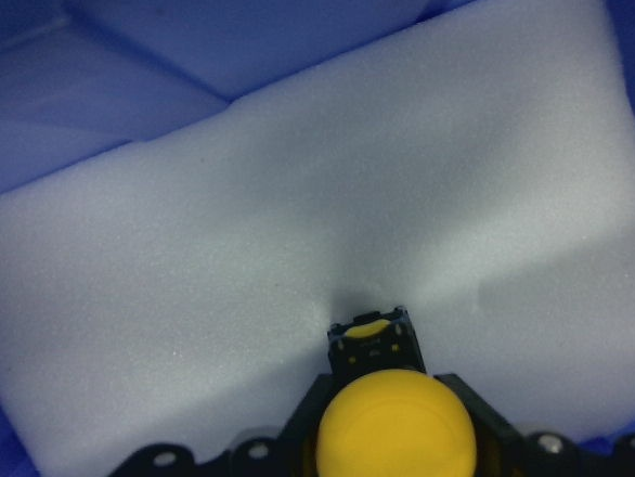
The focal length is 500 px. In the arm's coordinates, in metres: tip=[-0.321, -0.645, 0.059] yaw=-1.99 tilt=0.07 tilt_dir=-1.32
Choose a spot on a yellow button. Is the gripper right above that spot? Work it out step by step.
Yellow button: pixel (396, 423)
Where the gripper would land: (386, 398)
Offset right in the picture ≈ -0.002 m
Offset up in the picture ≈ 0.010 m (measured parallel to the ground, though from here the point appears below the landing spot)
Picture right, in the arm's axes = (cos(yaw), sin(yaw)) = (cos(-1.99), sin(-1.99)) = (-0.407, -0.913)
Picture up, in the arm's axes = (-sin(yaw), cos(yaw)) = (0.913, -0.407)
Move = offset right × picture right + offset up × picture up = -0.002 × (-0.407, -0.913) + 0.010 × (0.913, -0.407) = (0.010, -0.002) m
Goal = tip + move = (-0.321, -0.645) + (0.010, -0.002) = (-0.311, -0.647) m
Length of the move = √(0.010² + (-0.002)²) = 0.010 m
Lined up (within 0.02 m)? 0.010 < 0.02, so yes
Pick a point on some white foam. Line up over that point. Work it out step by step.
White foam: pixel (458, 172)
Where the gripper would land: (386, 398)
Offset right in the picture ≈ 0.033 m
Offset up in the picture ≈ 0.072 m
Picture right, in the arm's axes = (cos(yaw), sin(yaw)) = (cos(-1.99), sin(-1.99)) = (-0.407, -0.913)
Picture up, in the arm's axes = (-sin(yaw), cos(yaw)) = (0.913, -0.407)
Move = offset right × picture right + offset up × picture up = 0.033 × (-0.407, -0.913) + 0.072 × (0.913, -0.407) = (0.052, -0.059) m
Goal = tip + move = (-0.321, -0.645) + (0.052, -0.059) = (-0.269, -0.704) m
Length of the move = √(0.052² + (-0.059)²) = 0.079 m
Lined up before the move (within 0.02 m)? 0.079 ≥ 0.02, so no
